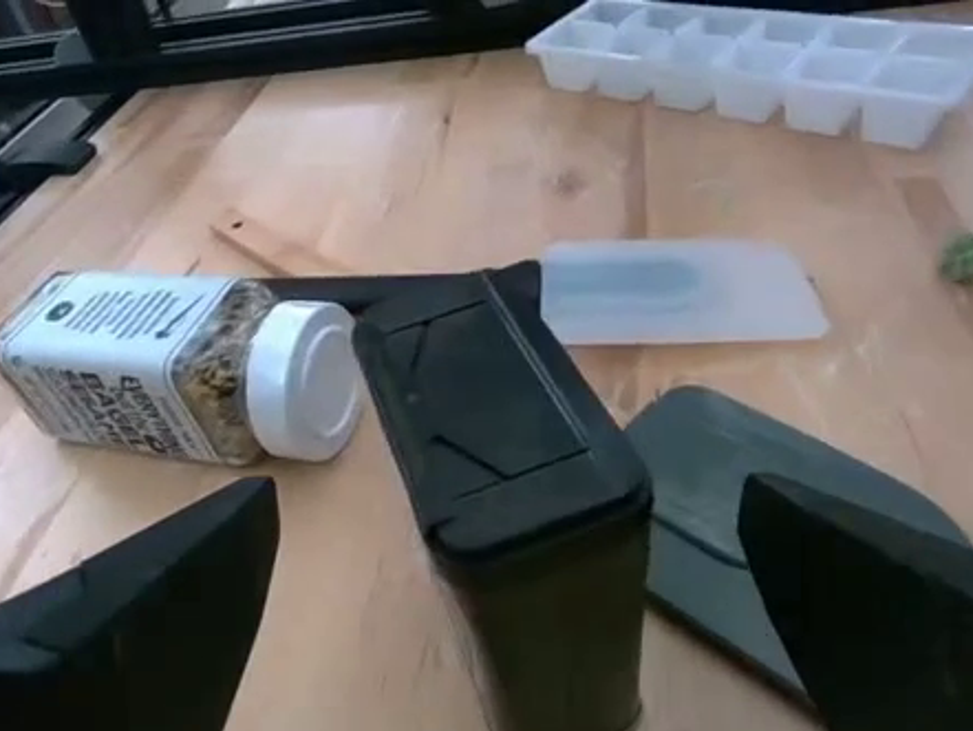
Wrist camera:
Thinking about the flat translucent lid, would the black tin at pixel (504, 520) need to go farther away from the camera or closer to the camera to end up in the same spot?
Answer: farther
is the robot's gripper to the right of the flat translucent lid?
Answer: no
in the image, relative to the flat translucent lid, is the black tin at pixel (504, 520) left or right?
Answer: left
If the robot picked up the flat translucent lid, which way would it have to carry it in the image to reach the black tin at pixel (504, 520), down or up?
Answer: down
